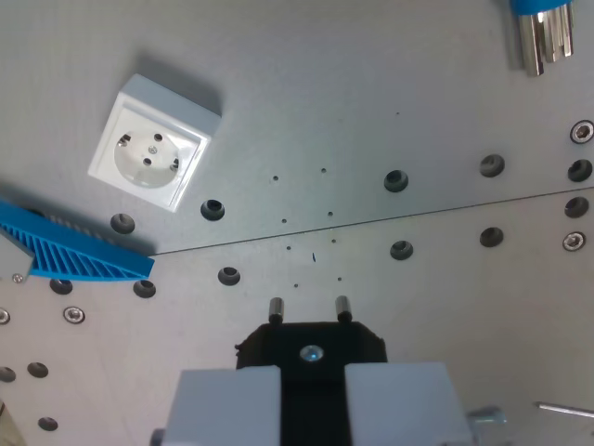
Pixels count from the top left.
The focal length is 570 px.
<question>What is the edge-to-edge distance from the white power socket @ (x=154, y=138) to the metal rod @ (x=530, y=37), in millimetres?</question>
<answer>198 mm</answer>
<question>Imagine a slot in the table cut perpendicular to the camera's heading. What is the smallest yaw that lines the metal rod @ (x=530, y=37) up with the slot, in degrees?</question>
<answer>70 degrees</answer>
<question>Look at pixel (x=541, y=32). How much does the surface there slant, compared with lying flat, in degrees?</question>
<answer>12 degrees</answer>
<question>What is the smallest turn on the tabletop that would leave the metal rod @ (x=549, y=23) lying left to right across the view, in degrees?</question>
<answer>72 degrees</answer>
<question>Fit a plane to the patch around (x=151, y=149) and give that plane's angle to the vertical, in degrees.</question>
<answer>85 degrees</answer>
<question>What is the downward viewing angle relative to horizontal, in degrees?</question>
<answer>63 degrees</answer>
